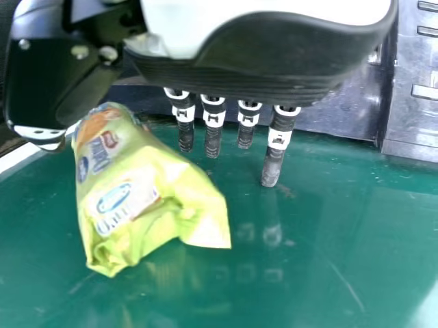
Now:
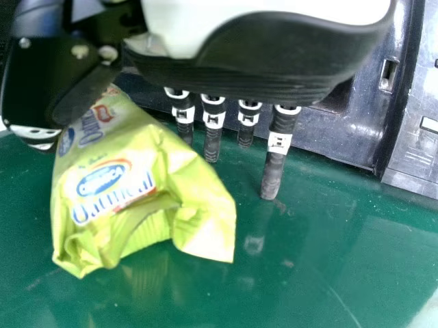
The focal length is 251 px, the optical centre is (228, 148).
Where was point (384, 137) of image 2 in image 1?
[380, 109]
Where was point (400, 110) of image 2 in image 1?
[390, 81]
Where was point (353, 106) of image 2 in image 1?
[346, 83]
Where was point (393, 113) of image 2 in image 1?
[384, 84]
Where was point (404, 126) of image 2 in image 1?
[395, 96]
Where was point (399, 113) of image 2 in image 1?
[389, 84]
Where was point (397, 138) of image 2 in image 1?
[390, 109]
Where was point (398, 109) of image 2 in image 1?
[388, 81]
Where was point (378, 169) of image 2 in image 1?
[379, 140]
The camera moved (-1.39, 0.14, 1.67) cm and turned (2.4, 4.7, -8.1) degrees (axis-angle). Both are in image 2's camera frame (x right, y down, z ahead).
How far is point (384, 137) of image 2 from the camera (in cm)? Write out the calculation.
Match in image 1: (380, 109)
Lens distortion: too large to triangulate
Depth ≈ 19.2 cm
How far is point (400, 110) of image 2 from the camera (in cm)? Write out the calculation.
Match in image 1: (390, 81)
Lens distortion: too large to triangulate
Depth ≈ 16.8 cm
